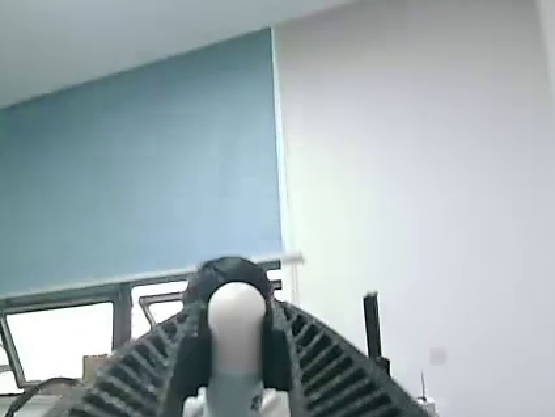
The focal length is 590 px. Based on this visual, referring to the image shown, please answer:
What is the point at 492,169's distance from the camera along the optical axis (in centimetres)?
191.9

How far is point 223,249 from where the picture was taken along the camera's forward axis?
224.3cm

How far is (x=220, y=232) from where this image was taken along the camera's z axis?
7.440ft

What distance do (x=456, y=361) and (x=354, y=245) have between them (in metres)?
0.495

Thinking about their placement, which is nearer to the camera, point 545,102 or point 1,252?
point 545,102

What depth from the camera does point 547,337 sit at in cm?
174.9

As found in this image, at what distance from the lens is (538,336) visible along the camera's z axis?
1761 mm

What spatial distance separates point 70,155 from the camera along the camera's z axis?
8.971 ft

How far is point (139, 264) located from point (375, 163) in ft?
3.381

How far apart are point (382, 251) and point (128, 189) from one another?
113.6 cm

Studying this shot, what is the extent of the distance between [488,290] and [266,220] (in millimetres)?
805

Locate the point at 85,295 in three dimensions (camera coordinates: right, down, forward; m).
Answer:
(-0.810, 0.368, 2.510)

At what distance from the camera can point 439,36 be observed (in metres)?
2.081

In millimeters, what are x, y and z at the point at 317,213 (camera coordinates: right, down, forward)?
(144, 17, 2142)

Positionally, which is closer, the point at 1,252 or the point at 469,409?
the point at 469,409

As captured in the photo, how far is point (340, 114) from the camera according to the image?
2186 mm

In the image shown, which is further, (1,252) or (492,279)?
(1,252)

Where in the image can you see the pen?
[232,378]
